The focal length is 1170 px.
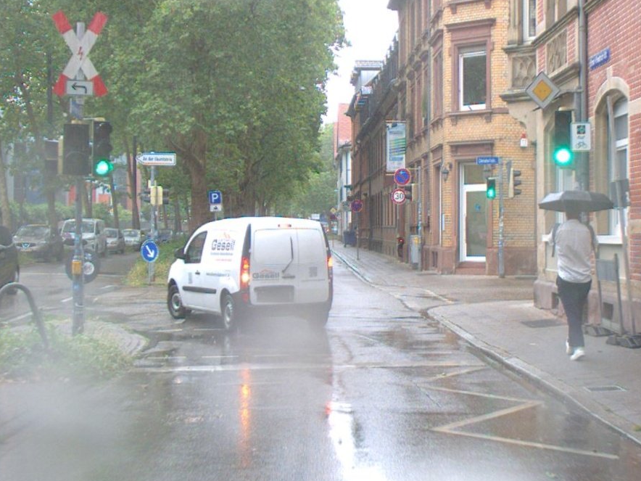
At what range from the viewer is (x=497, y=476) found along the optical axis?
7514 millimetres

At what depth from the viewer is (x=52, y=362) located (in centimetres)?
1279

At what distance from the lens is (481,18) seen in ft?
119

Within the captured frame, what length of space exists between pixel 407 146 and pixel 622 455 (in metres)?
42.2

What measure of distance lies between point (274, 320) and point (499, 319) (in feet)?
12.9

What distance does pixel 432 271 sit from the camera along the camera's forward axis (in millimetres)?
38490

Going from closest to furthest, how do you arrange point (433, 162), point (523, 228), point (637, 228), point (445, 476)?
point (445, 476)
point (637, 228)
point (523, 228)
point (433, 162)

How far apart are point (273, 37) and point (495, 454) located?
145 ft

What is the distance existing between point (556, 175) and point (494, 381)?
9439 millimetres

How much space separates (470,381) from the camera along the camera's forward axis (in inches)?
491

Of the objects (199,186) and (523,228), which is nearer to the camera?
(523,228)

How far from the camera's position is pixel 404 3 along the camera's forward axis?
169 ft

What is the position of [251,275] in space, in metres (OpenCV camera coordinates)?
(-1.09, 0.53, 18.71)

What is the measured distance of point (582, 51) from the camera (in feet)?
60.2

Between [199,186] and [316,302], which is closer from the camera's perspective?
[316,302]

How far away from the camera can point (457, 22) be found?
3671 cm

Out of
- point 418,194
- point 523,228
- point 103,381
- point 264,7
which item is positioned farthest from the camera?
point 418,194

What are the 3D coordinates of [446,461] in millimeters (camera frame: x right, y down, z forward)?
(869, 1456, 8074)

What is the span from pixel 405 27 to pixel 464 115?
16.2m

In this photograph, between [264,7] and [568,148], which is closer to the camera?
[568,148]

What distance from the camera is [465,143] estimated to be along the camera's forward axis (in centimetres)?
3653

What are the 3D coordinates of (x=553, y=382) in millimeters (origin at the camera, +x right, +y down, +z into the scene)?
(2387, 1386, 11925)

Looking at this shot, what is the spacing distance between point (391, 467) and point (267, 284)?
11.2 metres
